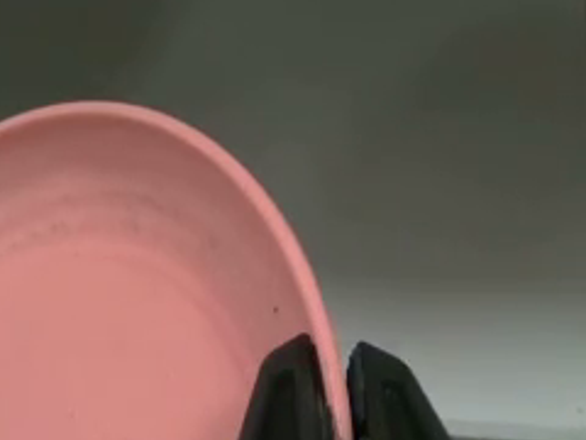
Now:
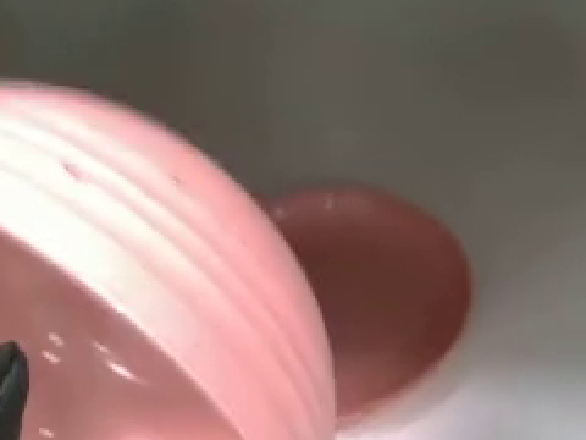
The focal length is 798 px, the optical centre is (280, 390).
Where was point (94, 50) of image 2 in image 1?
out of view
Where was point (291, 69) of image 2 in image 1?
[177, 8]
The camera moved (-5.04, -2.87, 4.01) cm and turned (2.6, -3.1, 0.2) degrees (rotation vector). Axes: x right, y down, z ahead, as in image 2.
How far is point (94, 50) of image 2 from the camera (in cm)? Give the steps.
In image 1: out of view, so can't triangulate
Depth ≈ 58.4 cm
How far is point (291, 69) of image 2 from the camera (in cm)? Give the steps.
In image 1: (177, 8)
Lens distortion: small
Corrected for the turn = (177, 8) rotated by (-2.6, 3.1, -0.2) degrees = (221, 54)
Shift in x = 221 - 291 = -70 px
Pixels from centre = 221 - 280 = -59 px
Depth = (focal length * move right - pixels from centre * move ahead) / shift = (798 * (-5.04) - (-59) * 4.01) / (-70) = (-4021.92 - (-236.59)) / (-70) = -3785.33 / (-70) = 54.1 cm
